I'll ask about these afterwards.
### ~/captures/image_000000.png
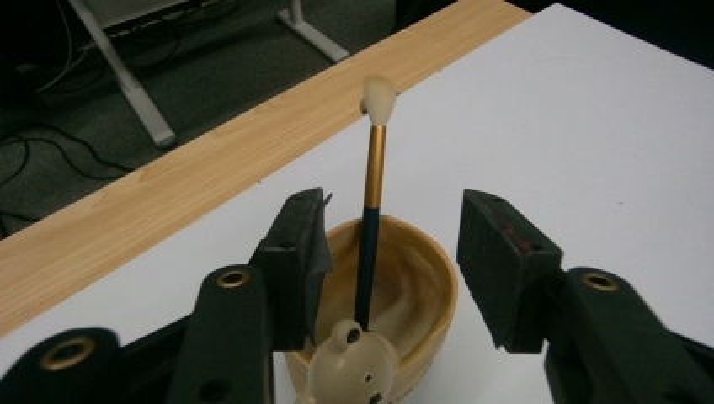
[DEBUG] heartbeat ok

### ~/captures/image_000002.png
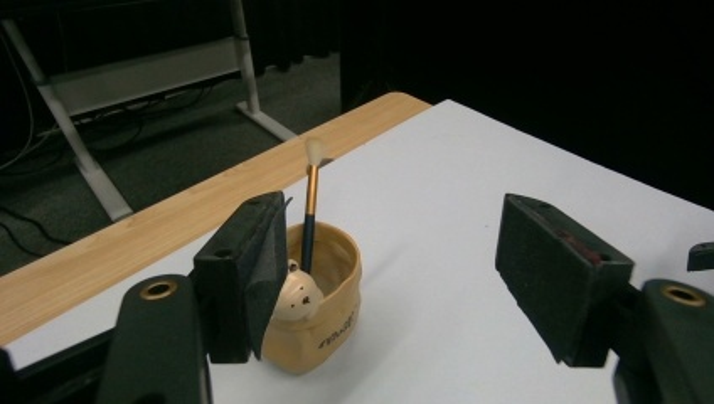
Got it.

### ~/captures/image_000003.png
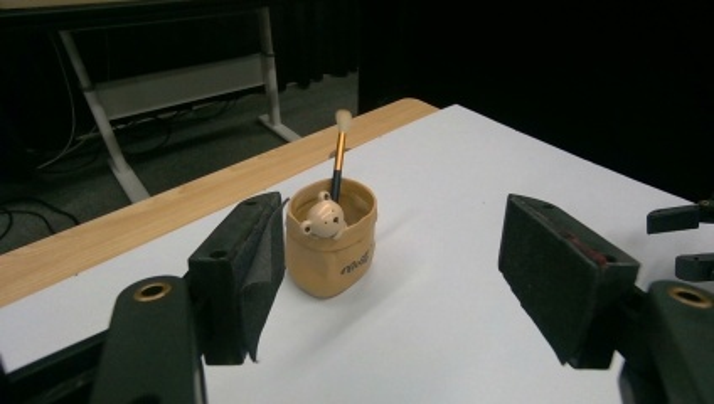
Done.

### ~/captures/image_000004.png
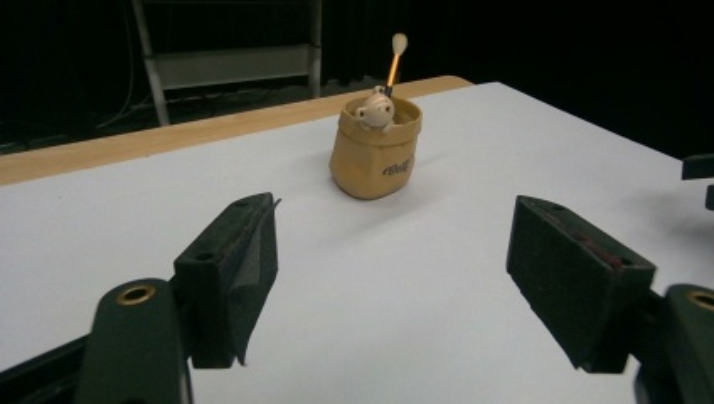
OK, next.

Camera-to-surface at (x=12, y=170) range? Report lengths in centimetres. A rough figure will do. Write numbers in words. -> thirty-six centimetres
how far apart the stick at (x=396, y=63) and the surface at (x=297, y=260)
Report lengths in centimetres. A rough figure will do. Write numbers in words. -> twenty-two centimetres
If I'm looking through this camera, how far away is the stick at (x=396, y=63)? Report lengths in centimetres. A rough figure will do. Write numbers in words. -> thirty-seven centimetres
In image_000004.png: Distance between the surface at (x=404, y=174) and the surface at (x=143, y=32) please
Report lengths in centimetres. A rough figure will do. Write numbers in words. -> one hundred forty-four centimetres
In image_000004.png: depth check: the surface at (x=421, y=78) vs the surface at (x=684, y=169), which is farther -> the surface at (x=421, y=78)
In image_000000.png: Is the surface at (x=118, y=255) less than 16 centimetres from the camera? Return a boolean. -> false
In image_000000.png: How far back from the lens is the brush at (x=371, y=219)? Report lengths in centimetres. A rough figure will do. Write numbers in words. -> fifteen centimetres
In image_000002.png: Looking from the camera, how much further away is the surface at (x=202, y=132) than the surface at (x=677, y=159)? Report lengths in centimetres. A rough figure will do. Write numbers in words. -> one hundred four centimetres
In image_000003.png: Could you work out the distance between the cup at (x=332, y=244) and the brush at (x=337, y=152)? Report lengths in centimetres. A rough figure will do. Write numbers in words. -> nine centimetres
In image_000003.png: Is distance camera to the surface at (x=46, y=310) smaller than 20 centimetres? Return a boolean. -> false
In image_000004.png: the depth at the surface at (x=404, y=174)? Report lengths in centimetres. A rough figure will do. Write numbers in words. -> thirty-six centimetres
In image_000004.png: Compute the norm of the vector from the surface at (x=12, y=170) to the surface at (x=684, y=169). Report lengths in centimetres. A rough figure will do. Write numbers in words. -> sixty-six centimetres
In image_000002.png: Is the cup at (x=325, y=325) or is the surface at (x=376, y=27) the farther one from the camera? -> the surface at (x=376, y=27)
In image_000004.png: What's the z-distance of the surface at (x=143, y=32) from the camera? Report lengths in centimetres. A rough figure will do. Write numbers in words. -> one hundred thirty-five centimetres
